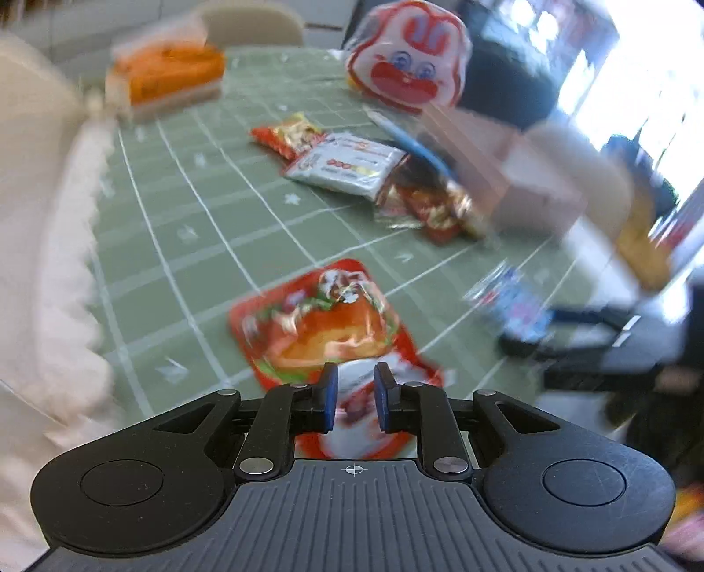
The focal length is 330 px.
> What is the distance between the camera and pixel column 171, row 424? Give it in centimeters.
7.2
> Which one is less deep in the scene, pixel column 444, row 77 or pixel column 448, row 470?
pixel column 448, row 470
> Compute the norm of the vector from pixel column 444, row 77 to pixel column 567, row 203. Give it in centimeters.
30.2
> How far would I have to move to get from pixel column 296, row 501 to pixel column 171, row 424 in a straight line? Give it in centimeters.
4.4
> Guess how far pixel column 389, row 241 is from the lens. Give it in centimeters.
28.5
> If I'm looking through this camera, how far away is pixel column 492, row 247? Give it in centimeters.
33.0
